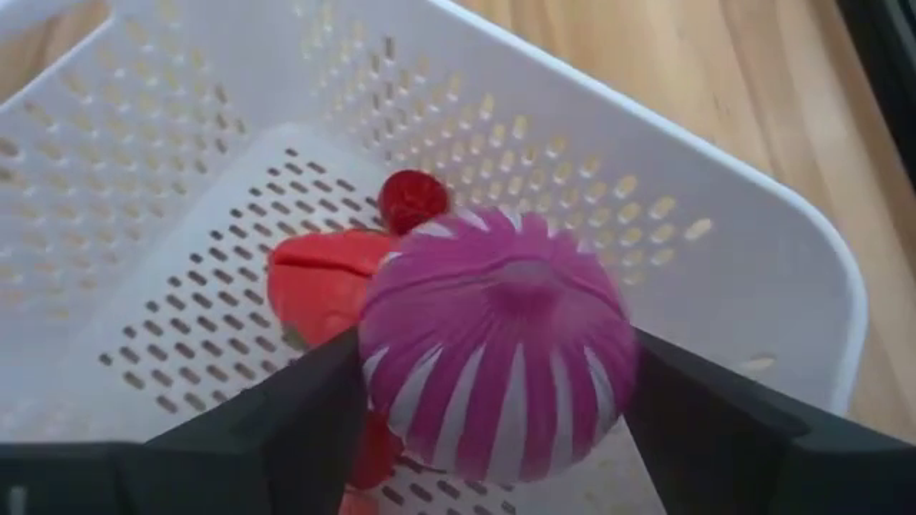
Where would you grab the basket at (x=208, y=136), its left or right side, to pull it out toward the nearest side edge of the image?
left
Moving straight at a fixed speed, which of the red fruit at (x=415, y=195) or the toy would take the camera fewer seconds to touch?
the toy
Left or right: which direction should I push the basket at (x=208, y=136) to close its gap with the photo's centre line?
right
